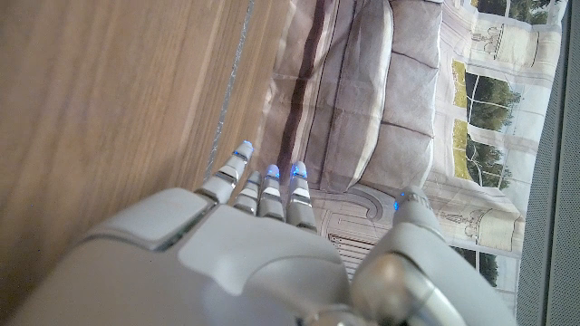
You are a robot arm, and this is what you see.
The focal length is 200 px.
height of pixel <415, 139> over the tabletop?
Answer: 39.7 centimetres
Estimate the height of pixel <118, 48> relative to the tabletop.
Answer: 0.0 centimetres
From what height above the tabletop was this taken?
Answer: 10.9 centimetres
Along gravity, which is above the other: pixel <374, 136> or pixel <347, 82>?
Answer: pixel <374, 136>
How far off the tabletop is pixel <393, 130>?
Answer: 33.5 centimetres
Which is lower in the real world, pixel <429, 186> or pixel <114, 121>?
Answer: pixel <114, 121>
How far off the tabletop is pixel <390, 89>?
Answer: 31.5 centimetres
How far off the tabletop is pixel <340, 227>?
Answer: 28.1 centimetres
